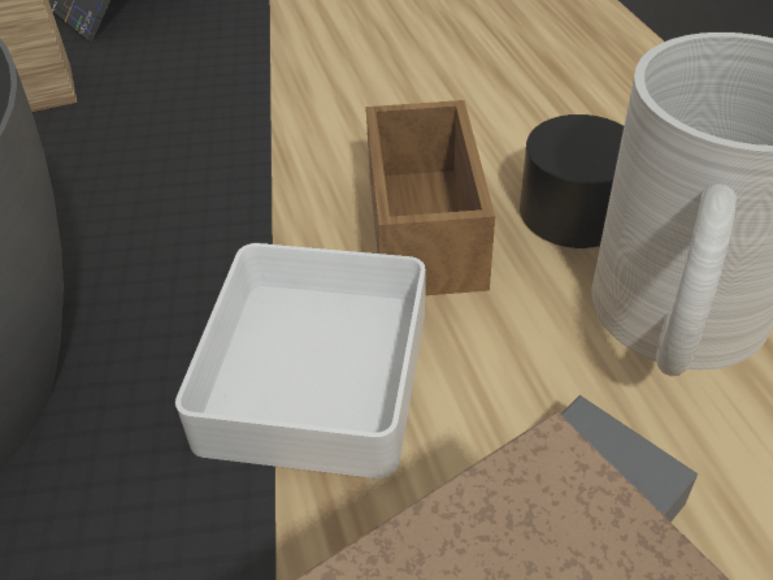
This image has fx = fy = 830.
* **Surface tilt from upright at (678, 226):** 0 deg
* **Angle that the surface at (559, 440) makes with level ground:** 0 deg
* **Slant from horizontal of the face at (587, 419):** 0 deg
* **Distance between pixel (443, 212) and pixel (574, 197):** 2.3 inches
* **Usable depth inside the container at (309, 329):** 0.8 inches
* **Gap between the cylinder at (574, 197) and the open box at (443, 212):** 0.8 inches
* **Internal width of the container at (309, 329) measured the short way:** 2.7 inches
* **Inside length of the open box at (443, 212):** 2.7 inches
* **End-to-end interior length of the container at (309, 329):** 3.0 inches
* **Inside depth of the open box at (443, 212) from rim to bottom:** 1.4 inches
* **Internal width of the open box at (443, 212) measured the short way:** 1.3 inches
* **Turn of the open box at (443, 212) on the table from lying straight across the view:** 85 deg
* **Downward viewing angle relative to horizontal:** 46 deg
